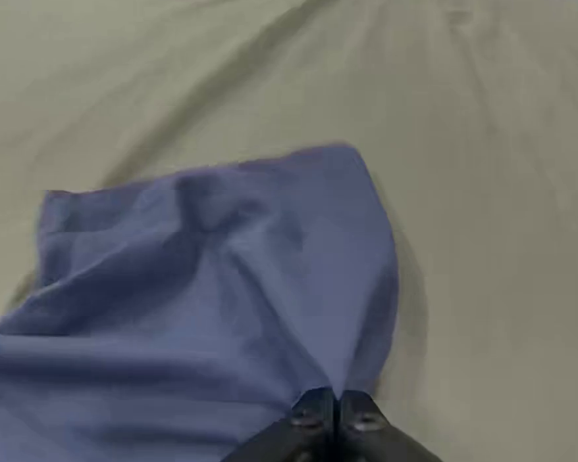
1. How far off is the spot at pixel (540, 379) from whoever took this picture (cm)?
It's roughly 12 cm from the lens.
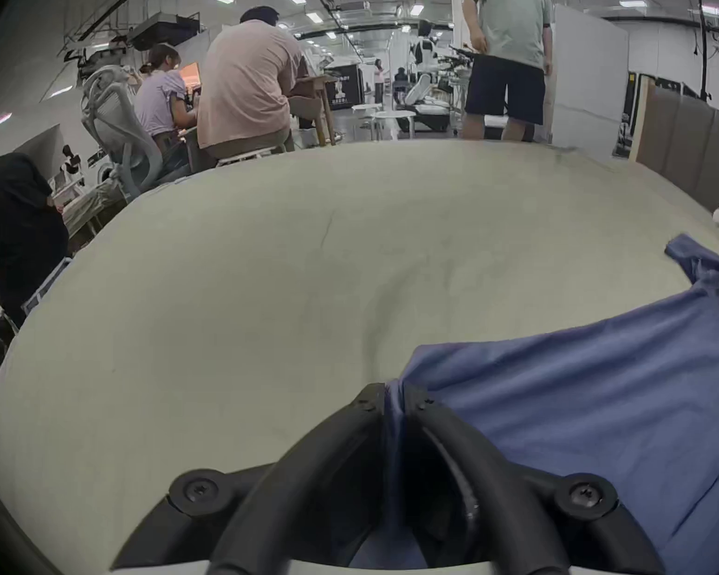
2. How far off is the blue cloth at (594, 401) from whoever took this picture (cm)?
It's roughly 11 cm from the lens.
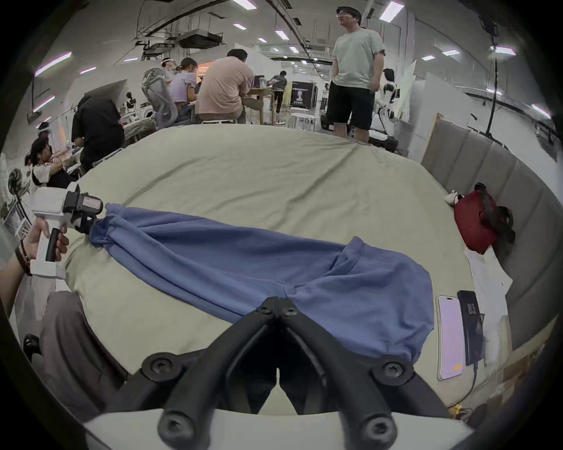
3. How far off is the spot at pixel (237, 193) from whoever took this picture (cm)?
It's roughly 35 cm from the lens.
